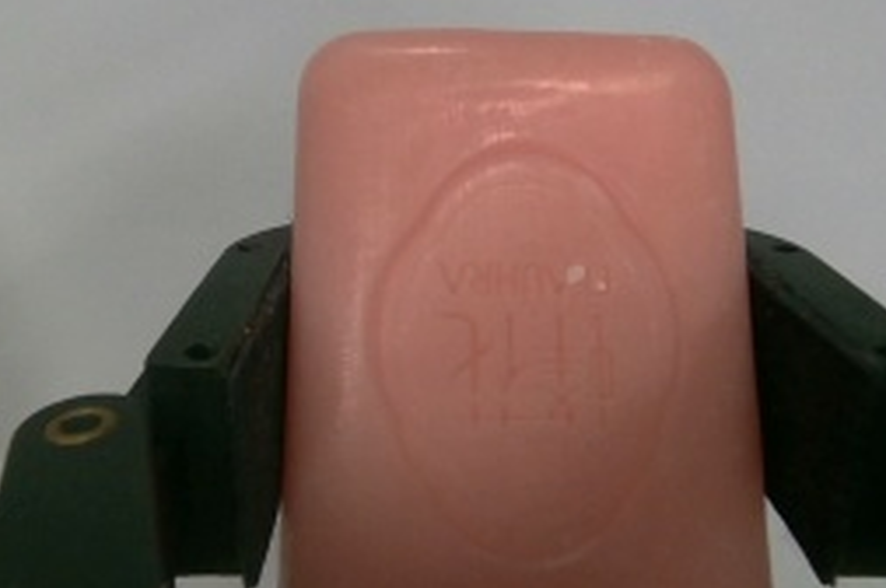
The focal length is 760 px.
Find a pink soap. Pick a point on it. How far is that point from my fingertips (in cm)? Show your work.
Where the fingertips would meet: at (492, 288), depth ≈ 11.4 cm
Pink soap: at (523, 477), depth ≈ 7.6 cm
Ahead = object depth - fingertip depth = 7.6 - 11.4 = -3.8 cm
Right of the fingertips ≈ 0.0 cm
Down from the fingertips ≈ 1.7 cm
Distance = √(ahead² + right² + down²) = √((-3.8)² + 0.0² + 1.7²) = 4.2 cm
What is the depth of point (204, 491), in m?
0.070
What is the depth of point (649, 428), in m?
0.078
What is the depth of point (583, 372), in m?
0.078
